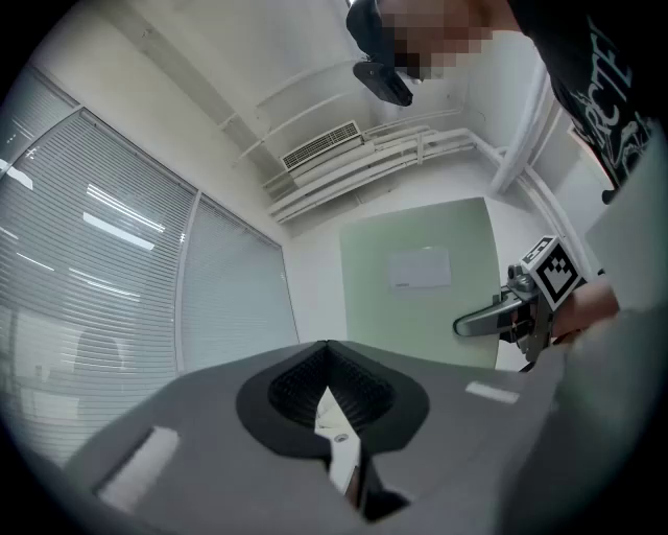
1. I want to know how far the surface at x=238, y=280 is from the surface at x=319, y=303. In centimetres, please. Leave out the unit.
101.5
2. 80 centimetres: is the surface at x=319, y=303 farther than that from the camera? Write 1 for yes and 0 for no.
1
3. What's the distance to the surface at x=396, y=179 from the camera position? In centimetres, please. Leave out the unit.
231.2
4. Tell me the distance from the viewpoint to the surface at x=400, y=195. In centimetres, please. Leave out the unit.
215.8
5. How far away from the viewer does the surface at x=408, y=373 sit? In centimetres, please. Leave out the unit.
6.3
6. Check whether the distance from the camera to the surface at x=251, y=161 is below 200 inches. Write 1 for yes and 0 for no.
1
